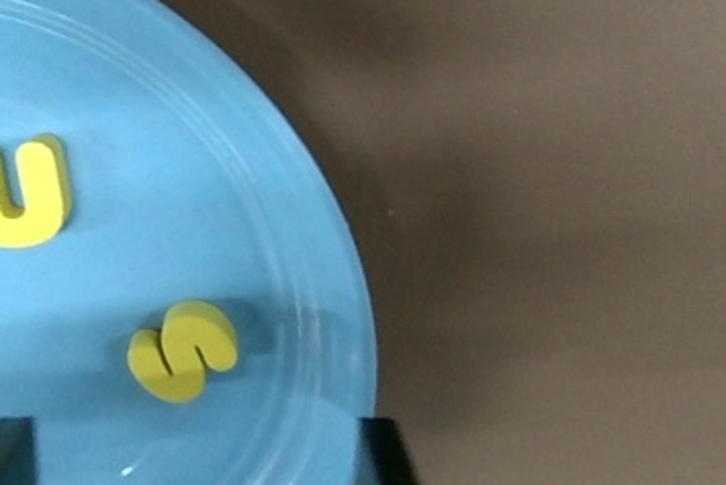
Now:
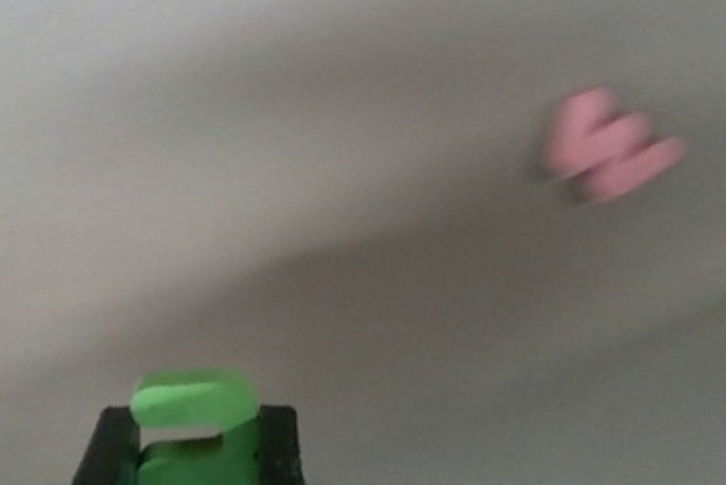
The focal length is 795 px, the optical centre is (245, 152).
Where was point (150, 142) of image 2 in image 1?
out of view
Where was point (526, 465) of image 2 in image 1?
out of view
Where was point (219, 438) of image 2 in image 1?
moved
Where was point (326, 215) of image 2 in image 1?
out of view
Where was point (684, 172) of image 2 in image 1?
out of view
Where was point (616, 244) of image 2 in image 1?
out of view
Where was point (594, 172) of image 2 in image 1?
out of view
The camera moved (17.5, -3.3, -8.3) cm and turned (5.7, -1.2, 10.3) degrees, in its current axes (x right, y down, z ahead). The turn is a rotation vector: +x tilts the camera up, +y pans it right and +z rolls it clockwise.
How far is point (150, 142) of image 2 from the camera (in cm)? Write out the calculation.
Match in image 1: out of view, so can't triangulate
Depth by eye ~ 24.6 cm
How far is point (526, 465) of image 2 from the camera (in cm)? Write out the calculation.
Match in image 1: out of view, so can't triangulate
Depth by eye ~ 26.9 cm
